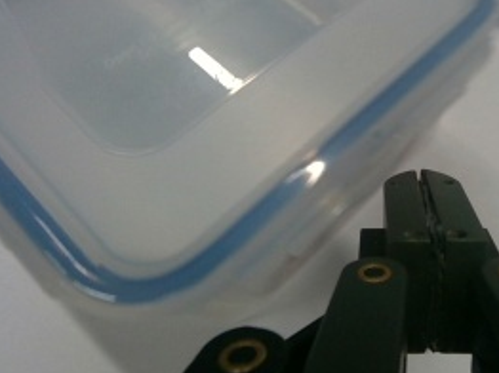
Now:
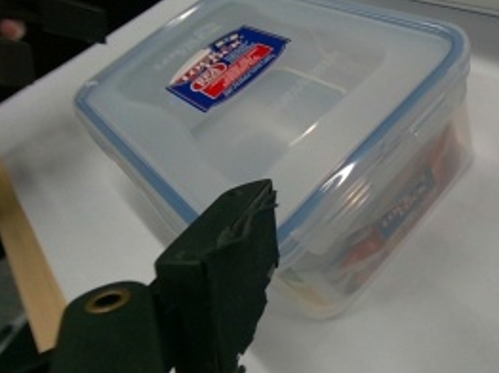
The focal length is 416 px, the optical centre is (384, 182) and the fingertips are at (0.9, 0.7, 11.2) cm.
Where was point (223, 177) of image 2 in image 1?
[90, 132]
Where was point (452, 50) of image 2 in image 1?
[482, 3]
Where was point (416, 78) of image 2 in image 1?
[429, 32]
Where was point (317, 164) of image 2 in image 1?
[267, 143]
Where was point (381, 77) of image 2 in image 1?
[377, 13]
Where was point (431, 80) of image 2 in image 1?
[452, 42]
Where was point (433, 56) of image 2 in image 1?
[455, 1]
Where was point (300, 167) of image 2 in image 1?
[237, 142]
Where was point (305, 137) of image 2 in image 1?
[249, 88]
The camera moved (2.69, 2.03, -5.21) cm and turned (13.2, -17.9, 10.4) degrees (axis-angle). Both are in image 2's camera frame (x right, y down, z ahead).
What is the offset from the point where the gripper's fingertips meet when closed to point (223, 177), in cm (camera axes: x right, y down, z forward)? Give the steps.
Same point in image 1: (90, 132)
Lens distortion: small
With the camera's turn undone = (90, 132) rotated by (-13.2, 17.9, -10.4) degrees = (256, 265)
Shift in y = 265 - 177 = 88 px
Pixels from centre = 265 - 182 = 83 px
Depth = (focal length * move down - pixels from centre * move ahead) / shift = (416 * 2.03 - 83 * (-5.21)) / 88 = (844.48 - (-432.43)) / 88 = 1276.91 / 88 = 14.5 cm
Right of the camera = (x - centre x) * depth / focal length = (223 - 384) * 14.5 / 416 = -5.6 cm
Down from the camera = (y - centre y) * depth / focal length = (177 - 182) * 14.5 / 416 = -0.2 cm
Offset = (right, down, depth) - fingertips = (-5.6, -0.2, 14.5) - (0.9, 0.7, 11.2) = (-6.5, -0.9, 3.3) cm
Would closing now pinch that exact spot? no
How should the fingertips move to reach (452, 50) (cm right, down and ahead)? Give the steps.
Same point in image 1: (482, 3)
Lens distortion: small
With the camera's turn undone = (482, 3) rotated by (-13.2, 17.9, -10.4) degrees = (592, 67)
Shift in x = 592 - 452 = 140 px
Pixels from centre = 592 - 384 = 208 px
Depth = (focal length * move right - pixels from centre * move ahead) / shift = (416 * 2.69 - 208 * (-5.21)) / 140 = (1119.04 - (-1083.68)) / 140 = 2202.72 / 140 = 15.7 cm
Right of the camera = (x - centre x) * depth / focal length = (452 - 384) * 15.7 / 416 = 2.6 cm
Down from the camera = (y - centre y) * depth / focal length = (50 - 182) * 15.7 / 416 = -5.0 cm
Offset = (right, down, depth) - fingertips = (2.6, -5.0, 15.7) - (0.9, 0.7, 11.2) = (1.7, -5.7, 4.5) cm
Would closing now pinch that exact spot? no
